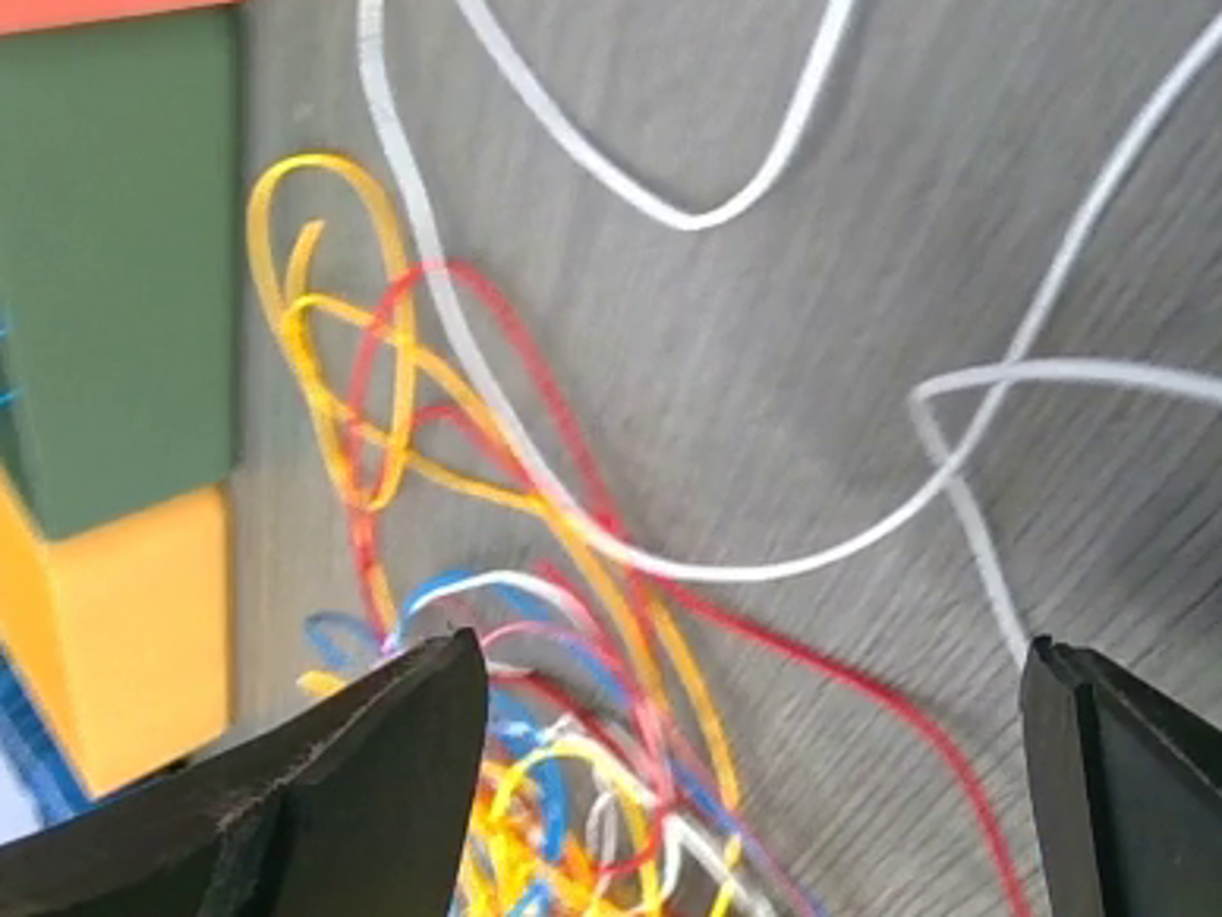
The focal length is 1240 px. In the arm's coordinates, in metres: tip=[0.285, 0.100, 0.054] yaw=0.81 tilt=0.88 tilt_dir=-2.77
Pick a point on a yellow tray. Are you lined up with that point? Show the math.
Yellow tray: at (114, 612)
Where the gripper would land if lowered vertically: (974, 560)
Gap right in the image ≈ -0.311 m
Gap up in the image ≈ -0.145 m
Image right, in the arm's axes = (cos(yaw), sin(yaw)) = (cos(0.81), sin(0.81)) = (0.689, 0.724)
Image up, in the arm's axes = (-sin(yaw), cos(yaw)) = (-0.724, 0.689)
Move = gap right × image right + gap up × image up = -0.311 × (0.689, 0.724) + (-0.145) × (-0.724, 0.689) = (-0.109, -0.325) m
New position = tip + move = (0.285, 0.100) + (-0.109, -0.325) = (0.176, -0.225) m
Distance to move = √((-0.109)² + (-0.325)²) = 0.343 m
Lined up (within 0.02 m)? 0.343 ≥ 0.02, so no
